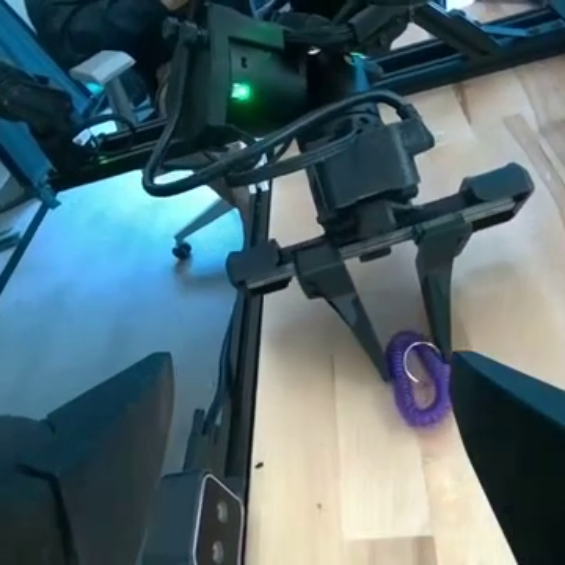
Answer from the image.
### From the middle of the image, which direction, right or left, should a sideways sweep go so that it meets the purple coil on its way to the border? Return JSON.
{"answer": "right"}

### To retreat from the purple coil, should a gripper at the image's centre head left or right in the picture? Return JSON.
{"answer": "left"}

